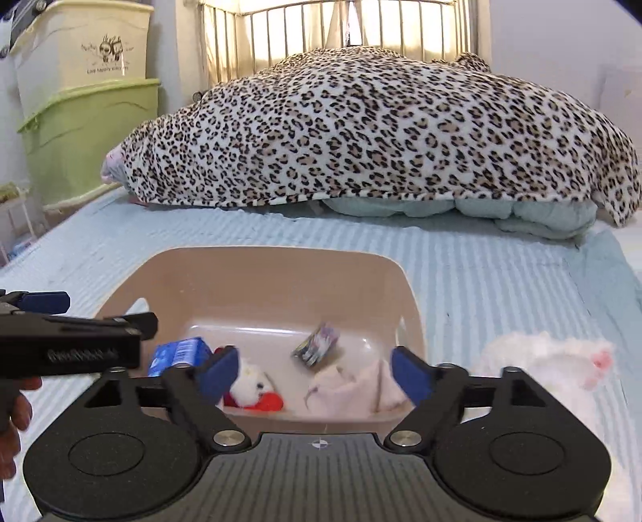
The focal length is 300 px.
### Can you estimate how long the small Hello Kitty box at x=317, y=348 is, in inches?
2.1 in

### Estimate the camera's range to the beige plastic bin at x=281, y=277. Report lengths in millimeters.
343 mm

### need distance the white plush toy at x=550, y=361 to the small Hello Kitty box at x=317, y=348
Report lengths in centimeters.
23.9 cm

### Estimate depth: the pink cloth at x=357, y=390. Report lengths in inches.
8.1 in

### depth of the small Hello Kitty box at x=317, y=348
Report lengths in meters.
0.331 m

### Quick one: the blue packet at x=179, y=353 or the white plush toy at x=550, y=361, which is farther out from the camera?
The blue packet

